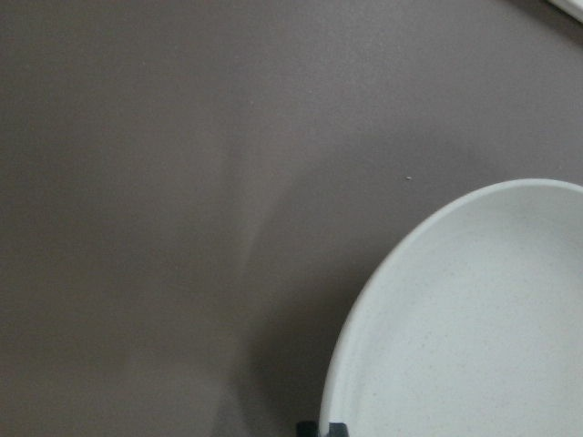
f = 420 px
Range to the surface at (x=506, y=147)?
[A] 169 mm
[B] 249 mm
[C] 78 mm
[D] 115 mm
[B] 249 mm
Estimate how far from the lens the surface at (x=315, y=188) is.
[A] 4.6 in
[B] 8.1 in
[B] 8.1 in
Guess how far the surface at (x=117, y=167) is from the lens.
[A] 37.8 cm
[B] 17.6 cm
[B] 17.6 cm
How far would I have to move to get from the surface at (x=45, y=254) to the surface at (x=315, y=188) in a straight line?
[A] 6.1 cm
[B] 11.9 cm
[B] 11.9 cm
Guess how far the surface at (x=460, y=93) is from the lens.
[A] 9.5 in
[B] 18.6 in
[A] 9.5 in
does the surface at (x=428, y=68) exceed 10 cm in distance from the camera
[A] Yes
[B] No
[A] Yes
